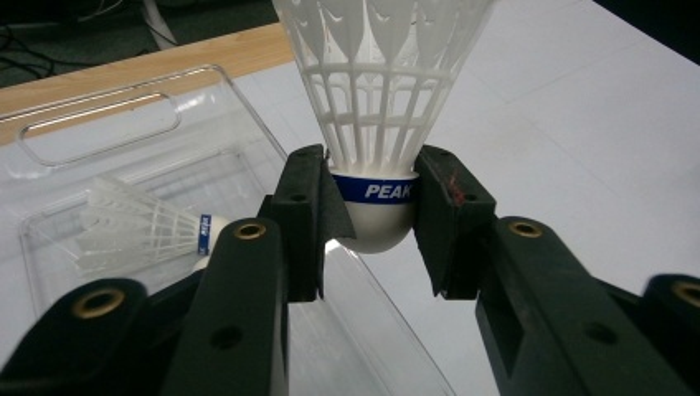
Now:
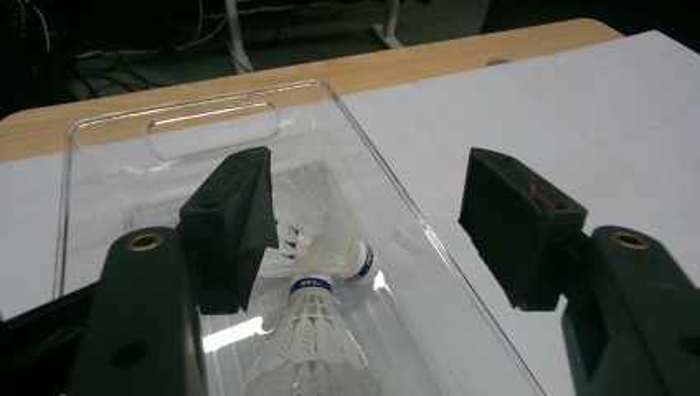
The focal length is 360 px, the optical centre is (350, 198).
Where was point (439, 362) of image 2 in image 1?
[359, 330]
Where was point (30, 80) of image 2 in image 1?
out of view
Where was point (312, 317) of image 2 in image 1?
hidden
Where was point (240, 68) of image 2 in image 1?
[160, 38]
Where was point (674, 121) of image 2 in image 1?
[573, 72]
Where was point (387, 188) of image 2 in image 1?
hidden
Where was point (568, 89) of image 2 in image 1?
[480, 47]
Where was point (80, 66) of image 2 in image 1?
out of view
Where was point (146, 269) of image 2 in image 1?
on the gripper
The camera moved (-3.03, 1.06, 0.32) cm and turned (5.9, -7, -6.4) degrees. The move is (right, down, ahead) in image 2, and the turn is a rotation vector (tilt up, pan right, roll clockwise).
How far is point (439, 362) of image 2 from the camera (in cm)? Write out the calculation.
In image 1: (359, 330)
Lens distortion: small
With the camera's turn undone = (359, 330) rotated by (-5.9, 7, 6.4) degrees = (387, 378)
Disparity in x = 387 − 439 = -52 px
Pixels from centre = 387 − 350 = 37 px
Depth = (focal length × move right − pixels from centre × move ahead) / disparity = (360 × (-3.03) − 37 × 0.32) / (-52) = (-1090.8 − 11.84) / (-52) = -1102.64 / (-52) = 21.2 cm
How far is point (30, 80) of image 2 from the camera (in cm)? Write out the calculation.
In image 1: out of view, so can't triangulate
Depth ≈ 123.9 cm
